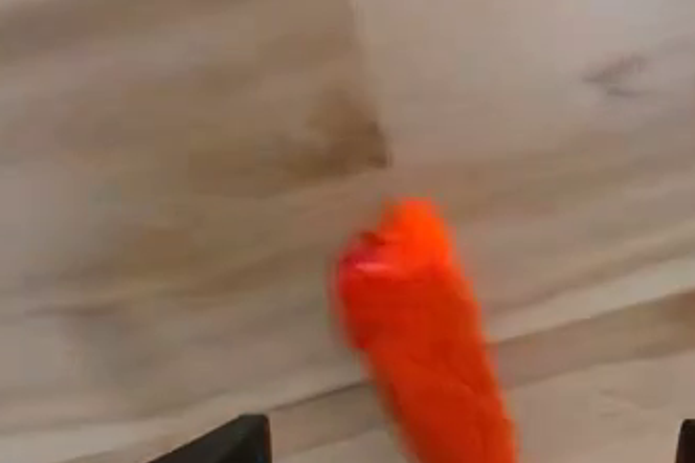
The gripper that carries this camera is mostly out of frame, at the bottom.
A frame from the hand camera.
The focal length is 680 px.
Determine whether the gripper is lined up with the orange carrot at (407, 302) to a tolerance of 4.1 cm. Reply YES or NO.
YES

